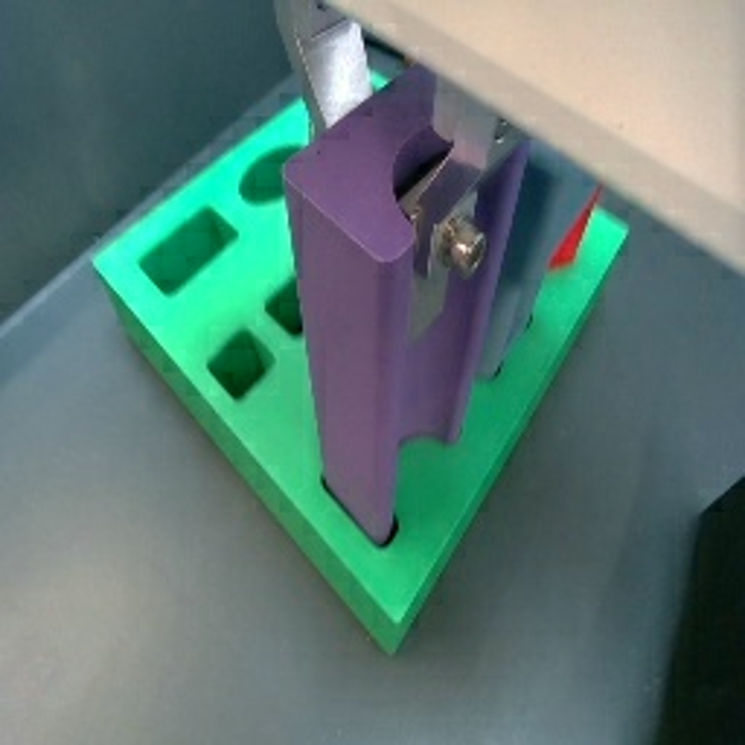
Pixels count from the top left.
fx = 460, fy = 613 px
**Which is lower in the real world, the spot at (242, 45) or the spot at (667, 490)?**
The spot at (667, 490).

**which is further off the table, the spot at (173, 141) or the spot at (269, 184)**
The spot at (269, 184).

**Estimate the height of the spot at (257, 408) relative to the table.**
~5.0 centimetres.

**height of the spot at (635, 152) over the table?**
~19.7 centimetres.

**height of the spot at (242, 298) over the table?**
~5.2 centimetres.

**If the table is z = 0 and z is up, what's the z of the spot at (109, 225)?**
~0.0 centimetres.

